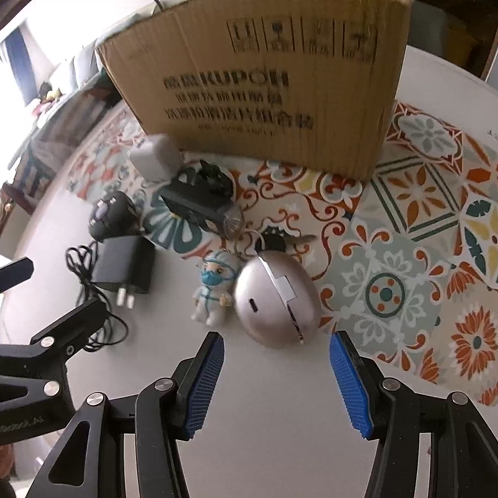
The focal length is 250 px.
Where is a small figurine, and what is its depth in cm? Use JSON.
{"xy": [222, 265], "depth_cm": 15.8}
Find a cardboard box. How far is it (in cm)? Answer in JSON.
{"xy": [297, 82], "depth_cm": 11.5}
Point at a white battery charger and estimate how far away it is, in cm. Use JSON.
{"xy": [155, 155], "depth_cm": 18.3}
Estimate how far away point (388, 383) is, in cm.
7.5
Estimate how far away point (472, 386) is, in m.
0.131
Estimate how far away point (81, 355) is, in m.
0.178
